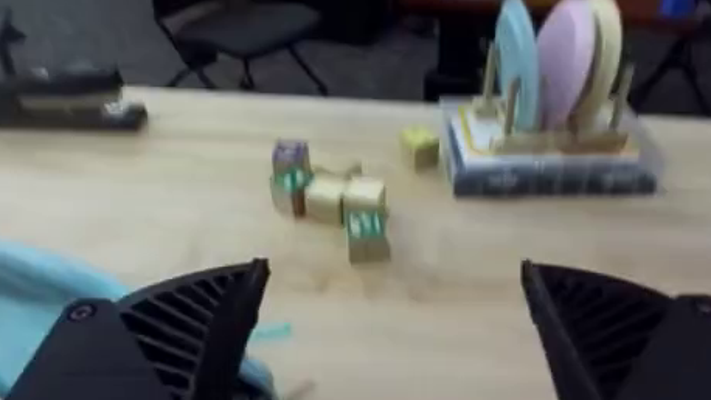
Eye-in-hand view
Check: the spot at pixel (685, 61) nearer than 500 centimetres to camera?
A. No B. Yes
B. Yes
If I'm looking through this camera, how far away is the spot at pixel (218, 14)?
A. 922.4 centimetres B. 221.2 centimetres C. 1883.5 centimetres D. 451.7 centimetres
B. 221.2 centimetres
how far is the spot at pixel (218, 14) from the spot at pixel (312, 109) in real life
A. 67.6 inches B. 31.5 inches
A. 67.6 inches
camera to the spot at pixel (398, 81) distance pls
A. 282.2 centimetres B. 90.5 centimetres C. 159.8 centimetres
A. 282.2 centimetres
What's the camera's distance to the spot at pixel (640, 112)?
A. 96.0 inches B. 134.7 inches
A. 96.0 inches
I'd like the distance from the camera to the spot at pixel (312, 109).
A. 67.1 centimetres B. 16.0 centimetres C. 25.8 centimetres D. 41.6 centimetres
A. 67.1 centimetres
